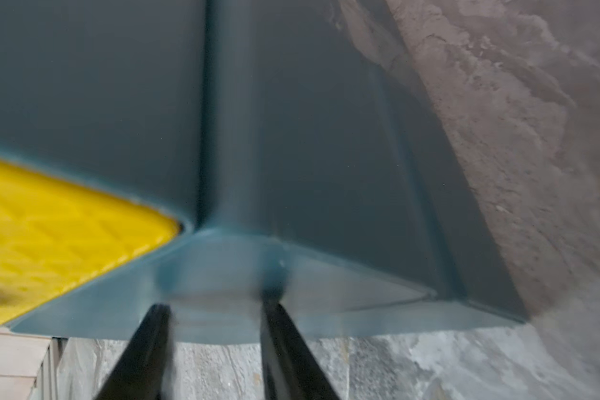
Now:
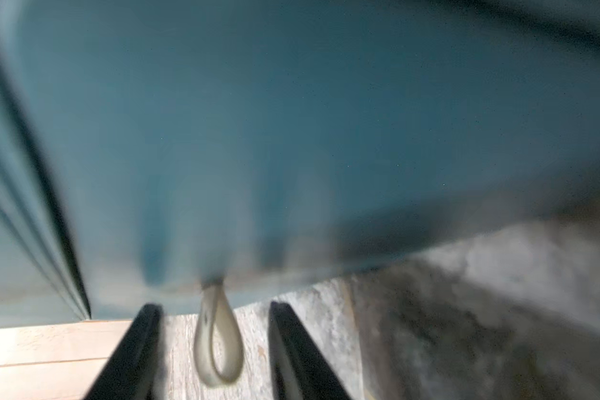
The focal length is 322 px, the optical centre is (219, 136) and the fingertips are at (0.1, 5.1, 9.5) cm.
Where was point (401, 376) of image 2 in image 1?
[374, 392]
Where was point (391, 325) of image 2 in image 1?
[372, 365]
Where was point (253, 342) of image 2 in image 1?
[248, 370]
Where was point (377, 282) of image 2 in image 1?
[366, 342]
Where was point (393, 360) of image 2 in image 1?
[371, 384]
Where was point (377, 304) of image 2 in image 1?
[365, 353]
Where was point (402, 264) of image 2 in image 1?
[382, 335]
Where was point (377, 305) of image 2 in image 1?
[365, 354]
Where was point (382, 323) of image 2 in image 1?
[366, 364]
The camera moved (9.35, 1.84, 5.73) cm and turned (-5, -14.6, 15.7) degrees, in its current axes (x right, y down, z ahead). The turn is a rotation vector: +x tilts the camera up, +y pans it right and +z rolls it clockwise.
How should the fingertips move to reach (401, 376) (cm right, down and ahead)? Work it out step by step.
In image 1: (374, 392)
Lens distortion: small
With the camera's turn undone = (374, 392) rotated by (5, 14.6, -15.7) degrees = (551, 326)
Disparity in x = 551 - 401 = 150 px
Pixels from centre = 551 - 219 = 332 px
Depth = (focal length × move right - pixels from centre × move ahead) / disparity = (322 × 9.35 - 332 × 5.73) / 150 = (3010.7 - 1902.36) / 150 = 1108.34 / 150 = 7.4 cm
Right of the camera ≈ 4.2 cm
Down from the camera ≈ 5.2 cm
From the fingertips = (right, down, depth) - fingertips = (4.2, 5.2, 7.4) - (0.1, 5.1, 9.5) = (4.1, 0.1, -2.1) cm
If I closed now, would that point be between the fingertips? maybe
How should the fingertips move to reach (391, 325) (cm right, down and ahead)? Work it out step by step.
In image 1: (372, 365)
Lens distortion: small
With the camera's turn undone = (372, 365) rotated by (5, 14.6, -15.7) degrees = (541, 298)
Disparity in x = 541 - 391 = 150 px
Pixels from centre = 541 - 219 = 322 px
Depth = (focal length × move right - pixels from centre × move ahead) / disparity = (322 × 9.35 - 322 × 5.73) / 150 = (3010.7 - 1845.06) / 150 = 1165.64 / 150 = 7.8 cm
Right of the camera ≈ 4.2 cm
Down from the camera ≈ 4.2 cm
From the fingertips = (right, down, depth) - fingertips = (4.2, 4.2, 7.8) - (0.1, 5.1, 9.5) = (4.1, -0.9, -1.7) cm
If I closed now, would that point be between the fingertips? maybe
